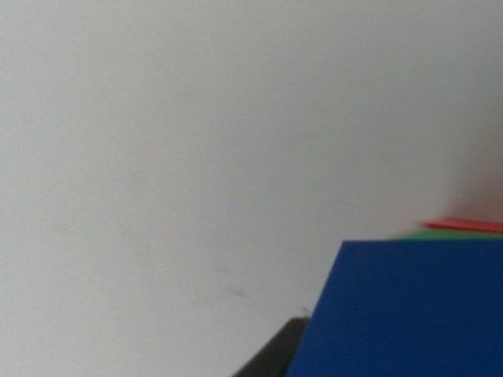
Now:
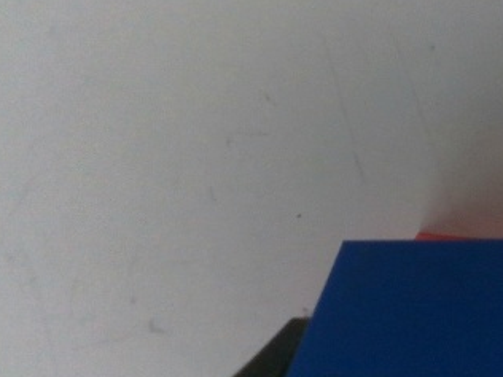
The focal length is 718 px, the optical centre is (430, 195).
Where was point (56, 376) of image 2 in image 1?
[161, 329]
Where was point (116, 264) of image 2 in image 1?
[207, 242]
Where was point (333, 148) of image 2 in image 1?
[375, 150]
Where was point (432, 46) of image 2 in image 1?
[454, 66]
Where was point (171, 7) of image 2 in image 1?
[249, 40]
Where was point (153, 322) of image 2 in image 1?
[234, 288]
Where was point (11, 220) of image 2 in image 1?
[129, 207]
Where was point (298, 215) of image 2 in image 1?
[347, 204]
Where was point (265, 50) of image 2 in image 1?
[321, 72]
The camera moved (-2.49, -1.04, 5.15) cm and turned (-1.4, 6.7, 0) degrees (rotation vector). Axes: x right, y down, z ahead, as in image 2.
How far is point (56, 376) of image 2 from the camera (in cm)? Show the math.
Same point in image 1: (161, 329)
Lens distortion: small
Without the rotation = (161, 329) rotated by (1.4, -6.7, 0) degrees = (62, 318)
Parallax in y = 318 − 376 = -58 px
Pixels from centre = 318 − 195 = 123 px
Depth = (focal length × move down − pixels from centre × move ahead) / parallax = (718 × (-1.04) − 123 × 5.15) / (-58) = (-746.72 − 633.45) / (-58) = -1380.17 / (-58) = 23.8 cm
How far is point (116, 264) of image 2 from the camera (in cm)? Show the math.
Same point in image 1: (207, 242)
Lens distortion: small
Without the rotation = (207, 242) rotated by (1.4, -6.7, 0) degrees = (111, 226)
Parallax in y = 226 − 264 = -38 px
Pixels from centre = 226 − 195 = 31 px
Depth = (focal length × move down − pixels from centre × move ahead) / parallax = (718 × (-1.04) − 31 × 5.15) / (-38) = (-746.72 − 159.65) / (-38) = -906.37 / (-38) = 23.9 cm
